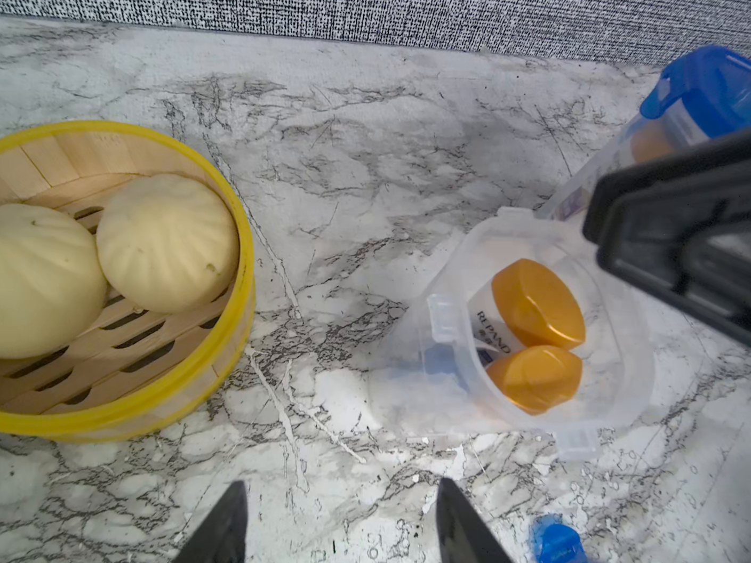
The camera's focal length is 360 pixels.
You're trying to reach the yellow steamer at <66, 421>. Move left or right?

left

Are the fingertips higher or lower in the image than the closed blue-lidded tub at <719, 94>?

lower

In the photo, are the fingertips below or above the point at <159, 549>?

above

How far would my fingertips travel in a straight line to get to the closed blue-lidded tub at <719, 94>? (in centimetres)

roughly 27.1 cm

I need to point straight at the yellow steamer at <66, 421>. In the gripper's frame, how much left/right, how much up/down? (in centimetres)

11.2 cm to the left; 2.4 cm down

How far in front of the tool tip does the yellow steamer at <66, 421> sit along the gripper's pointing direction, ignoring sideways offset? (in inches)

roughly 1.9 in

